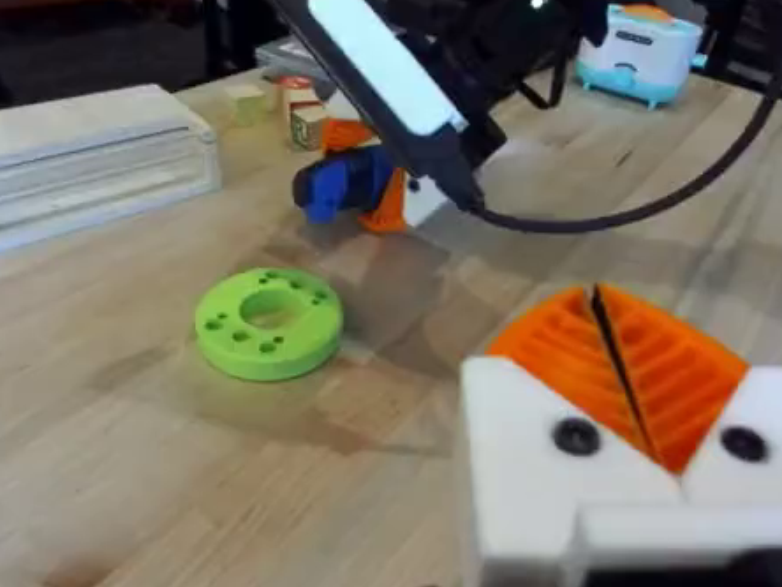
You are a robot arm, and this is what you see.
the disc seen at 270,321 width estimate (centimetres) ... 9
the disc seen at 270,321 distance to camera (centimetres) ... 41
the screwdriver seen at 346,185 to the white box seen at 64,163 dist (centimetres) ... 21
